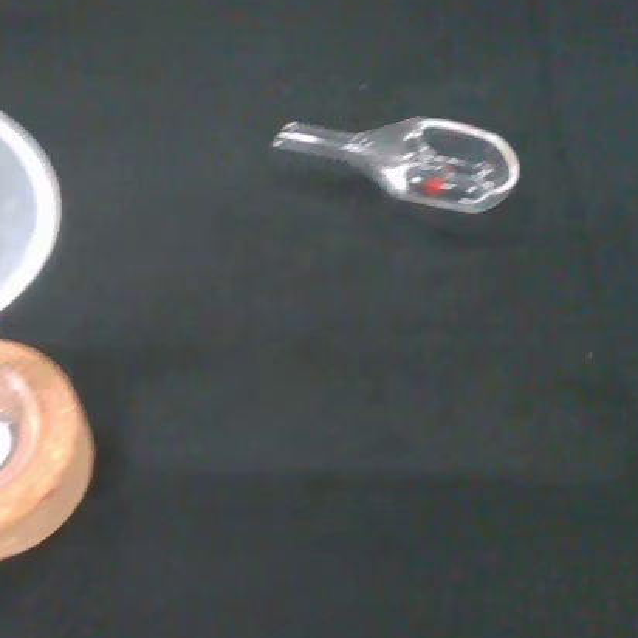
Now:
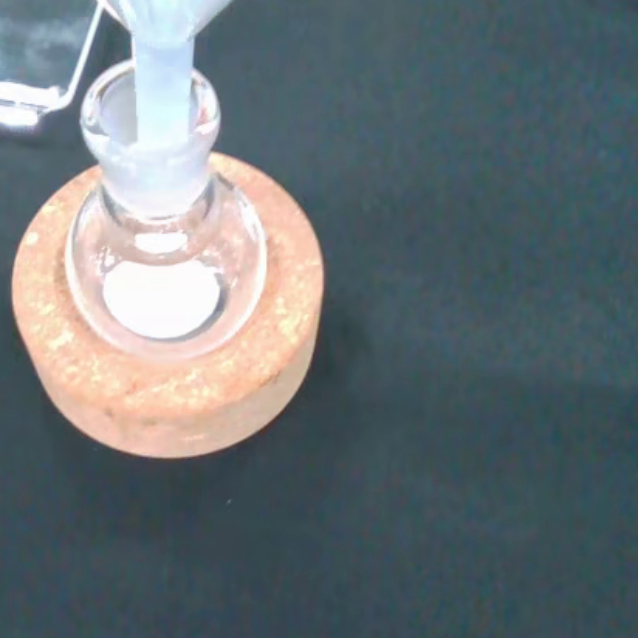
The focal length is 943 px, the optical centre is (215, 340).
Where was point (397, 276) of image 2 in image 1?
[149, 399]
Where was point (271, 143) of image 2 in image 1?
[54, 314]
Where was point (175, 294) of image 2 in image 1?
out of view
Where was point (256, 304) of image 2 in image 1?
[35, 444]
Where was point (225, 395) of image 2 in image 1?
[17, 511]
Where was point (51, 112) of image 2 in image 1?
out of view
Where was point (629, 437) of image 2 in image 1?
[313, 488]
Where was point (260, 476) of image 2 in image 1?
[61, 562]
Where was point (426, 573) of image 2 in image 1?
[179, 609]
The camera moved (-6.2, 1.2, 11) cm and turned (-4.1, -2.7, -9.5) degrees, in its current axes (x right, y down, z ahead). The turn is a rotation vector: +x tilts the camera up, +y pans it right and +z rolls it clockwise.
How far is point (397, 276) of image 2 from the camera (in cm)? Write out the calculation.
Same point in image 1: (149, 399)
Lens distortion: small
Corrected for the turn = (149, 399) rotated by (4.1, 2.7, 9.5) degrees = (190, 324)
Disparity in x = 190 - 397 = -207 px
Pixels from centre = 190 - 215 = -25 px
Depth = (focal length · move right - pixels from centre · move ahead) / disparity = (943 · (-6.2) - (-25) · 11) / (-207) = (-5846.6 - (-275)) / (-207) = -5571.6 / (-207) = 26.9 cm
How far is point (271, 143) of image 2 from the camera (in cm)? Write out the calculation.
Same point in image 1: (54, 314)
Lens distortion: small
Corrected for the turn = (54, 314) rotated by (4.1, 2.7, 9.5) degrees = (111, 224)
Disparity in x = 111 - 271 = -160 px
Pixels from centre = 111 - 215 = -104 px
Depth = (focal length · move right - pixels from centre · move ahead) / disparity = (943 · (-6.2) - (-104) · 11) / (-160) = (-5846.6 - (-1144)) / (-160) = -4702.6 / (-160) = 29.4 cm
